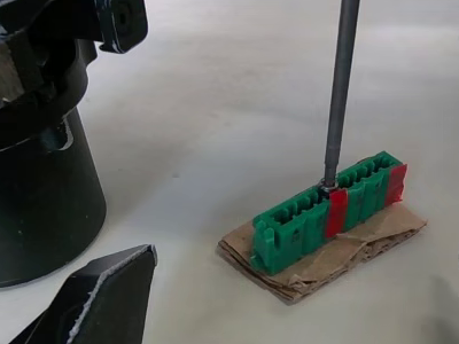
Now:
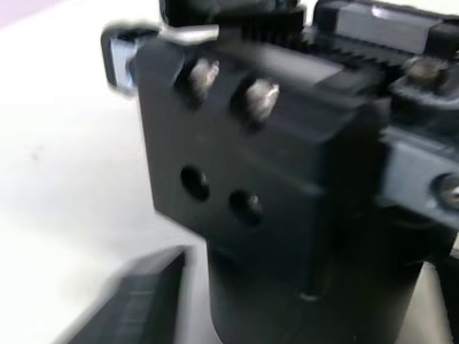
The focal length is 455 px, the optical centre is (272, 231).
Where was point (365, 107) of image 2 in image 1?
out of view
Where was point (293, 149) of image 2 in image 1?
out of view
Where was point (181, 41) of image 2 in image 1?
out of view
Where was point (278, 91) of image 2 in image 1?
out of view
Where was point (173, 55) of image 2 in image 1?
out of view
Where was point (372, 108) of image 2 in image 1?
out of view
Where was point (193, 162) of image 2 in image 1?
out of view
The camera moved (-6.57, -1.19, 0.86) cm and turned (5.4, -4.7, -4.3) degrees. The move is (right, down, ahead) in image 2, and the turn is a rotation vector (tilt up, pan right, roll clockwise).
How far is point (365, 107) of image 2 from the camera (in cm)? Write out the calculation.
Same point in image 1: out of view, so can't triangulate
Estimated depth: about 5.6 cm
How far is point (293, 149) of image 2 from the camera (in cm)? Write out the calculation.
Same point in image 1: out of view, so can't triangulate
Estimated depth: about 5.4 cm
